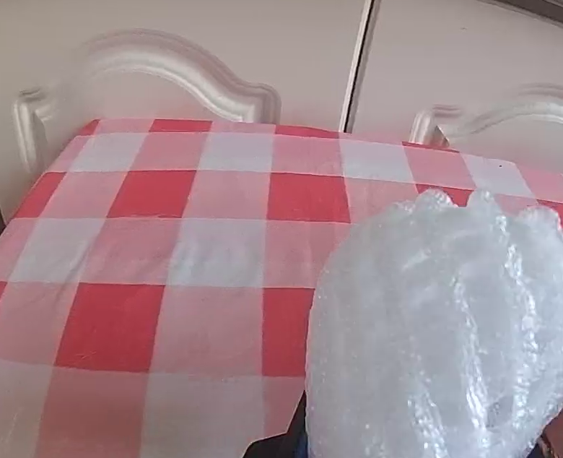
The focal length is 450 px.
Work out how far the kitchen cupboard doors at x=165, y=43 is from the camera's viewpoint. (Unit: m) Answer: 0.353
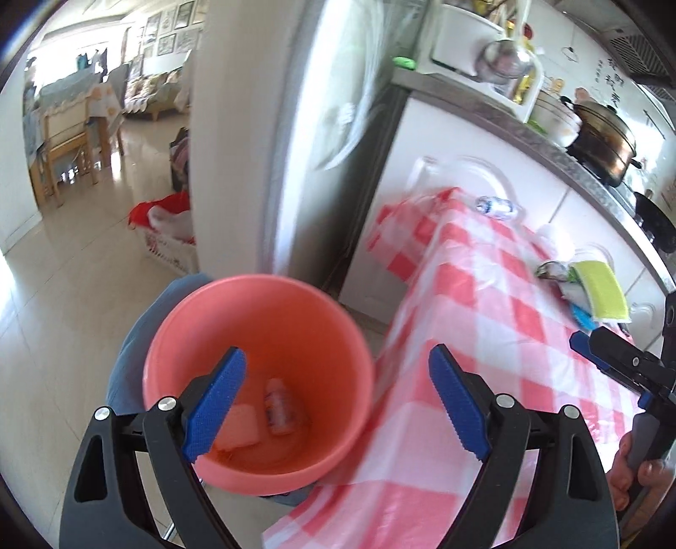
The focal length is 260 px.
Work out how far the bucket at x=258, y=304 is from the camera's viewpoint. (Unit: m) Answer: 0.294
